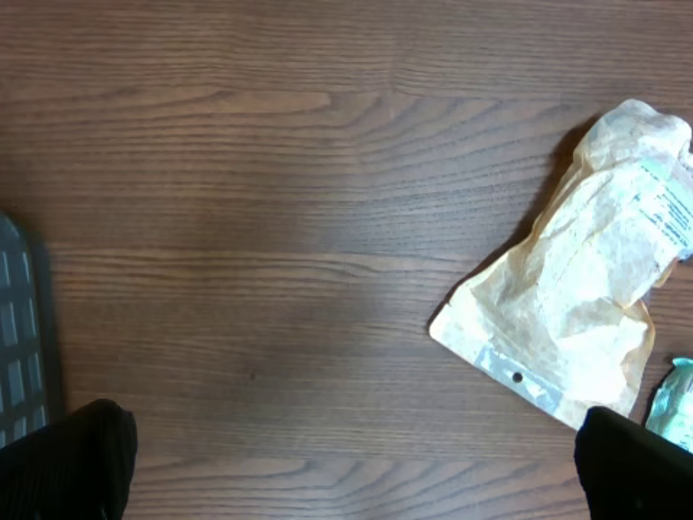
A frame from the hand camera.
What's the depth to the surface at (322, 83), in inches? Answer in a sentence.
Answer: Looking through the camera, the surface at (322, 83) is about 14.2 in away.
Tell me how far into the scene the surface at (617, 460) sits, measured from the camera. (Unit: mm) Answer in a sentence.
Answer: The range from the camera to the surface at (617, 460) is 82 mm.
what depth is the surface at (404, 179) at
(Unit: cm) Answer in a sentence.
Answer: The z-distance from the camera to the surface at (404, 179) is 36.3 cm.
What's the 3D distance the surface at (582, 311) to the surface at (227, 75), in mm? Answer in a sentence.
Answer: Between the surface at (582, 311) and the surface at (227, 75), the distance is 316 mm.
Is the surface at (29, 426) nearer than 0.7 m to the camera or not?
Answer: yes
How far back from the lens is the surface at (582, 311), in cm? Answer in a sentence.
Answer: In this image, the depth of the surface at (582, 311) is roughly 33.0 cm.
